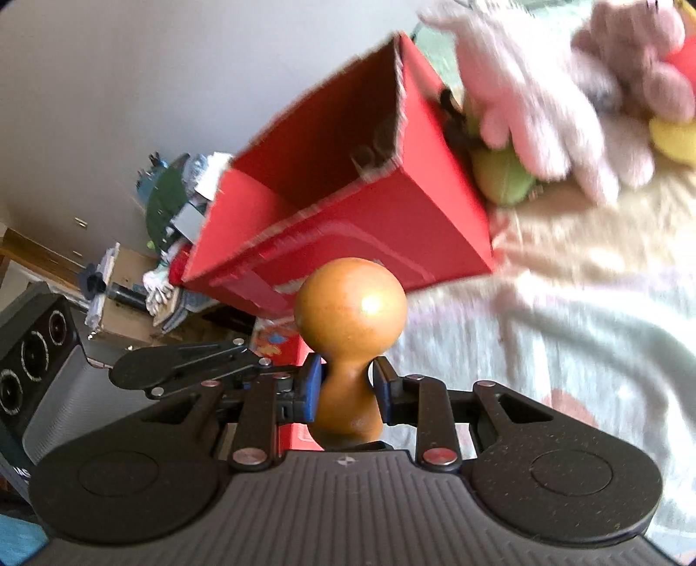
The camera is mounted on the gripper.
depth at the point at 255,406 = 7.6 cm.
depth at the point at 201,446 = 6.1 cm.
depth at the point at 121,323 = 97.1 cm.
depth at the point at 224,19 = 48.2 cm.
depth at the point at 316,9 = 46.9 cm.
